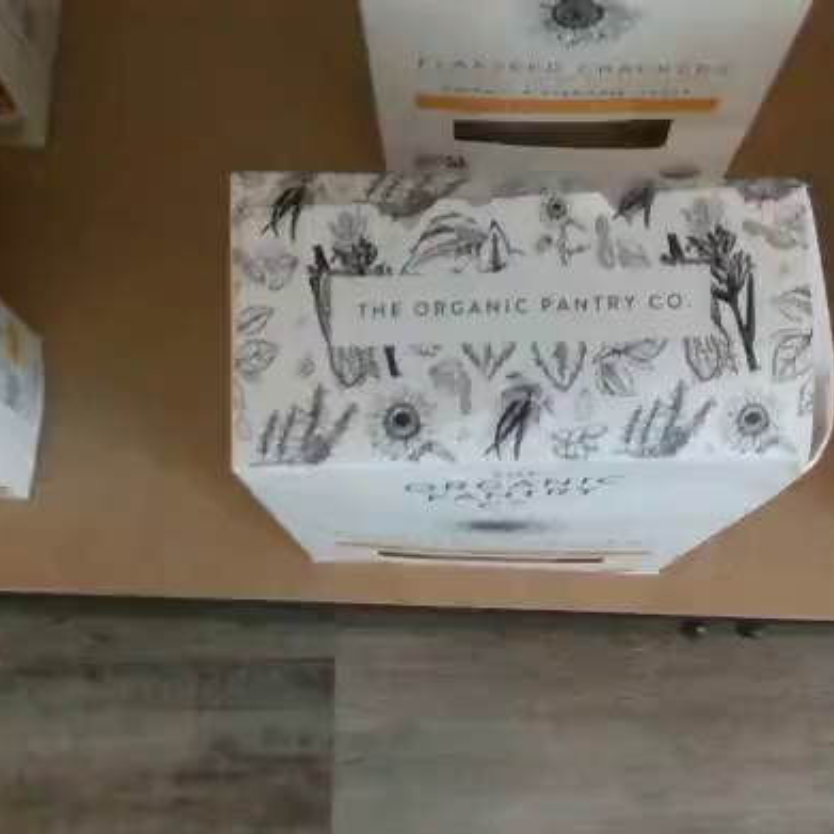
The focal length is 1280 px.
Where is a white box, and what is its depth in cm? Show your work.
Position in the image: (562, 378)
Endpoints: (233, 366), (832, 380)
Apparent size = √((832 − 233)² + (380 − 366)²) = 599 px
True size ≈ 12.2 cm
Depth = focal length × true size / apparent size = 1280 × 12.2 / 599 = 26.1 cm
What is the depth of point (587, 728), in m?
0.51
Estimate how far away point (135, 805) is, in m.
0.50
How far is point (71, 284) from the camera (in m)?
0.46
